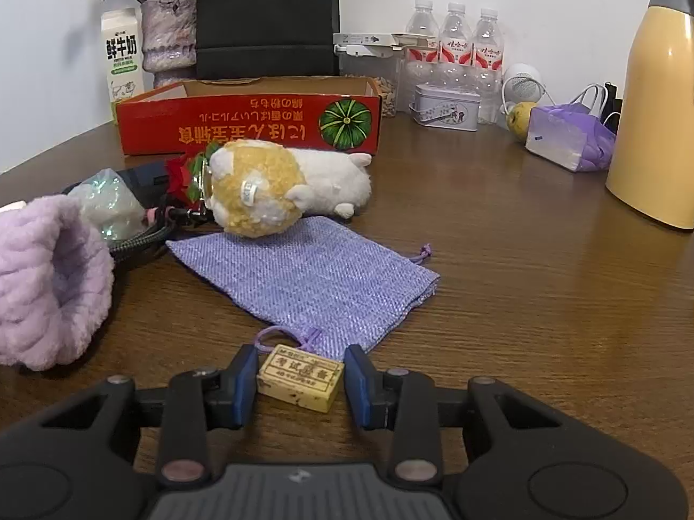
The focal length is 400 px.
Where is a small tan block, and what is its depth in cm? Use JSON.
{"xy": [301, 383], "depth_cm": 15.2}
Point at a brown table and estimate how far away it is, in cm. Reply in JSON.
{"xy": [541, 292], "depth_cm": 21.9}
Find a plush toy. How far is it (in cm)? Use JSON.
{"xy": [258, 187], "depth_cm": 21.2}
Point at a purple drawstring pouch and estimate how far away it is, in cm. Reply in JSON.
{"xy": [306, 275], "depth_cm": 22.2}
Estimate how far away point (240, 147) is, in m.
0.222
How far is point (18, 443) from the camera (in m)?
0.052
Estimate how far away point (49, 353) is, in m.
0.148
